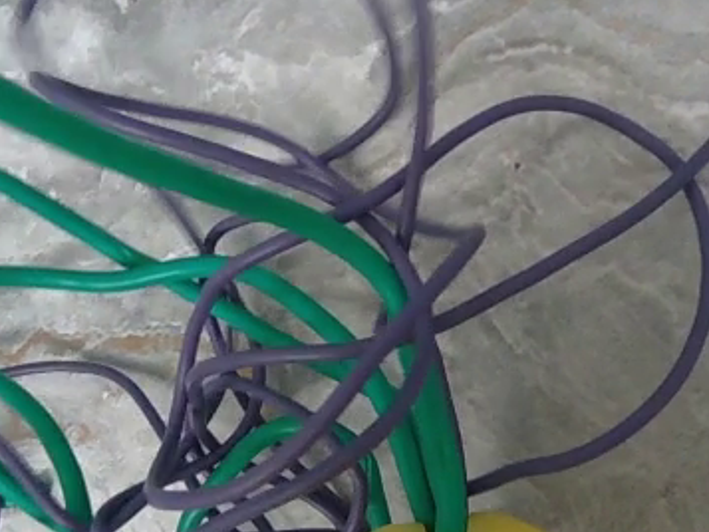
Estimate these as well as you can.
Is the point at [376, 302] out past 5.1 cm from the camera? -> yep
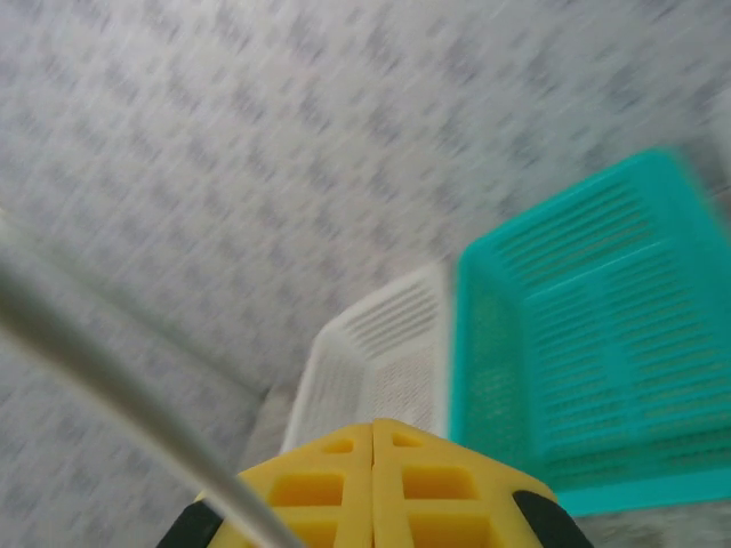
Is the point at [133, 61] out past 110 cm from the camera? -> nope
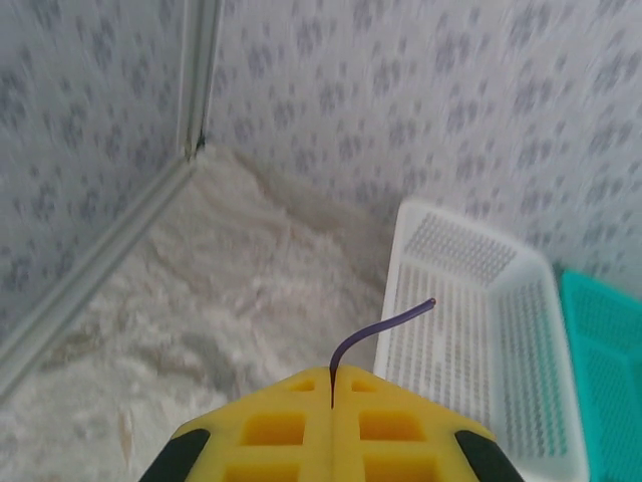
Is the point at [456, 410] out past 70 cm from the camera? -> nope
